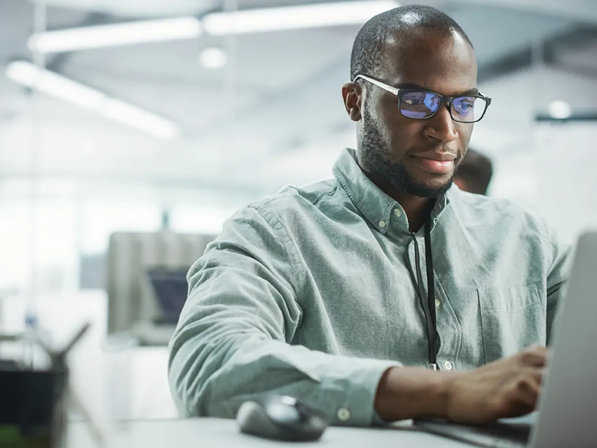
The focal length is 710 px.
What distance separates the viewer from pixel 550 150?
4.75 meters

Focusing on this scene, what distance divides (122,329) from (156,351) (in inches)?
9.2

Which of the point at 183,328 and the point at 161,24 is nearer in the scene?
the point at 183,328

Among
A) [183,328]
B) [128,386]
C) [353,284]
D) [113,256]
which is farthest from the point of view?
[113,256]

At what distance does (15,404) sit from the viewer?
22.2 inches

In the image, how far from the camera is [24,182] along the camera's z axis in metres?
4.16

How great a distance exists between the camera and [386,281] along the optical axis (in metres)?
1.19

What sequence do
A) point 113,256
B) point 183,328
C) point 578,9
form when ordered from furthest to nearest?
point 578,9, point 113,256, point 183,328

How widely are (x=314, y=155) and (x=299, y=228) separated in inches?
140

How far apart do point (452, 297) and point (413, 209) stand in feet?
0.58

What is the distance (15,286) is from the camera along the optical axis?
4145 mm

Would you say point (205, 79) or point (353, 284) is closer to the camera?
point (353, 284)

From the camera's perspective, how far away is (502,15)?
4792 millimetres

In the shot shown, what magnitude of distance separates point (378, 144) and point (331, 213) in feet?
0.50

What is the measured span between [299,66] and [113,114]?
124 centimetres

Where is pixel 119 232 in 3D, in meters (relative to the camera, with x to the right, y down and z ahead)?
(-0.79, 0.04, 3.12)

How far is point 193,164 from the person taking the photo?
4.54m

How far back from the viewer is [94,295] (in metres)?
4.32

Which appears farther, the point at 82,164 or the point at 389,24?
the point at 82,164

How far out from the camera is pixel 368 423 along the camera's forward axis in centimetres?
82

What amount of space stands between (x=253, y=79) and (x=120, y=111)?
0.88 meters

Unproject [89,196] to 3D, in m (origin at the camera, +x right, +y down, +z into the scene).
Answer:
(-1.28, -0.17, 4.33)

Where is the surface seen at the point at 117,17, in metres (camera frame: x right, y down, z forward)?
(-1.10, -1.25, 4.28)
